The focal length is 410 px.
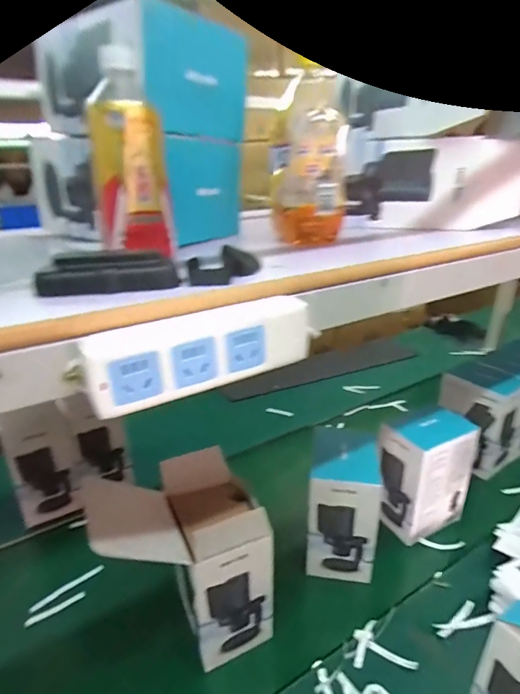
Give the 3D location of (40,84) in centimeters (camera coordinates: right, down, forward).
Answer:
(-26.9, -32.2, 50.3)

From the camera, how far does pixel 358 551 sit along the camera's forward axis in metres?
0.73

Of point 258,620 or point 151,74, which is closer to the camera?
point 151,74

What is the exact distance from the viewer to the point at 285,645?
3.008 feet

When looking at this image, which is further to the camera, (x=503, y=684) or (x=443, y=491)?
(x=443, y=491)

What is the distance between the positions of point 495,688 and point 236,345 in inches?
20.89

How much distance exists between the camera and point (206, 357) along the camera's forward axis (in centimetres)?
29.5

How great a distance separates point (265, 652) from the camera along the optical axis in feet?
3.00

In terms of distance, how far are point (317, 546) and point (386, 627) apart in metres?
0.16

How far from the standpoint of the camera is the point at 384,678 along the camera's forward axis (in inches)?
23.98

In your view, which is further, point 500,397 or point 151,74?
point 500,397

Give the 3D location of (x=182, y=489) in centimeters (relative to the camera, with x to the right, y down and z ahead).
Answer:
(-12.5, 22.9, 66.0)

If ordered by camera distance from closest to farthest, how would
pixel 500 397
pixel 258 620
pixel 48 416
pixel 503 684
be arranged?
pixel 503 684 < pixel 258 620 < pixel 48 416 < pixel 500 397

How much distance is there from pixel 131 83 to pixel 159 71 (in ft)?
0.09

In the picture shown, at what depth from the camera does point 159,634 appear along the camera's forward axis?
83.5 cm

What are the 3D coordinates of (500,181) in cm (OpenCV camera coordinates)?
(30.8, -21.2, 52.6)

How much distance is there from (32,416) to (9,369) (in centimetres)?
59.0

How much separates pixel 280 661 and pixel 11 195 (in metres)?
1.99

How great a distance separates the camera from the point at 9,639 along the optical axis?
690mm

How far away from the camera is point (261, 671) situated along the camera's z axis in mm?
891

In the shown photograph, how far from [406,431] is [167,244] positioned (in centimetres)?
58.9

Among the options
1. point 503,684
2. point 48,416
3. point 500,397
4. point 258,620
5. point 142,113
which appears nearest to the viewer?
point 142,113

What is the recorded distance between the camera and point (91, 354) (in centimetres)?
26.0
